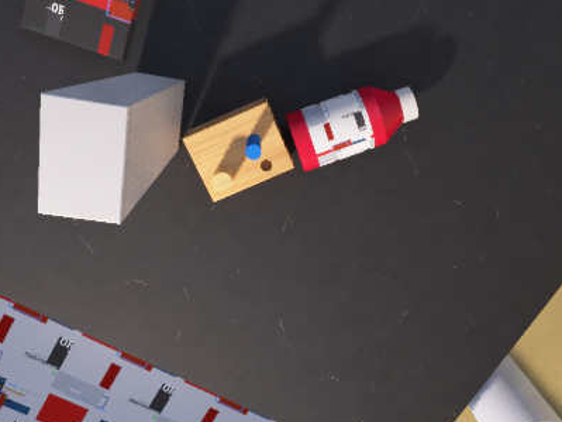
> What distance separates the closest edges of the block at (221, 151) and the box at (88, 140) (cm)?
approximately 0.9 centimeters
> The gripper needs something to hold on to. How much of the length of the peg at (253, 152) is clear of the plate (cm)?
approximately 5.5 centimeters
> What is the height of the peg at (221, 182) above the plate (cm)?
approximately 2.3 centimeters
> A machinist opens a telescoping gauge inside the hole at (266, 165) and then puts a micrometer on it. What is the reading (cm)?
approximately 1.1 centimeters
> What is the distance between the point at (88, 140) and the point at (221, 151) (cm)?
approximately 19.3 centimeters
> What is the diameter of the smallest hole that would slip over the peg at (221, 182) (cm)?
approximately 1.7 centimeters
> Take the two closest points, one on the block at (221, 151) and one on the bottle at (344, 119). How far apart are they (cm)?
approximately 0.8 centimeters
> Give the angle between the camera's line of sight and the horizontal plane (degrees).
approximately 73°
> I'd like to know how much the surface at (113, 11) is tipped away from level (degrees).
approximately 0°
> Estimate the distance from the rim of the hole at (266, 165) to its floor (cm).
approximately 1.0 centimeters
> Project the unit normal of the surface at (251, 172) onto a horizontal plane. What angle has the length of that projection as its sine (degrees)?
approximately 0°
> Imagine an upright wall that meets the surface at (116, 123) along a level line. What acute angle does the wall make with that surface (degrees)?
approximately 90°
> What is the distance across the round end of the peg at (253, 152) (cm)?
approximately 1.2 centimeters
